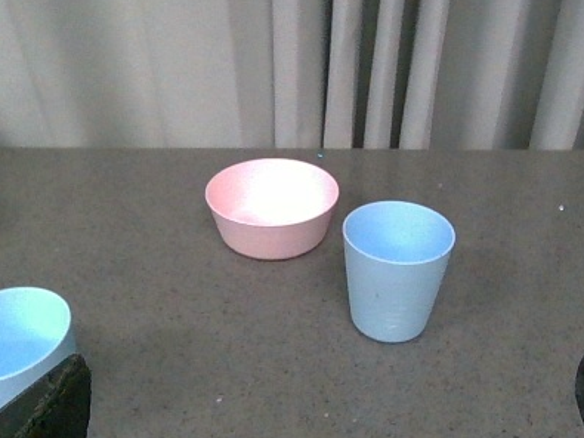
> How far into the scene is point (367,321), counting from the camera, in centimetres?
43.0 centimetres
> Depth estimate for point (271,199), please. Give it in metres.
0.597 metres
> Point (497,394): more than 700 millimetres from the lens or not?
No
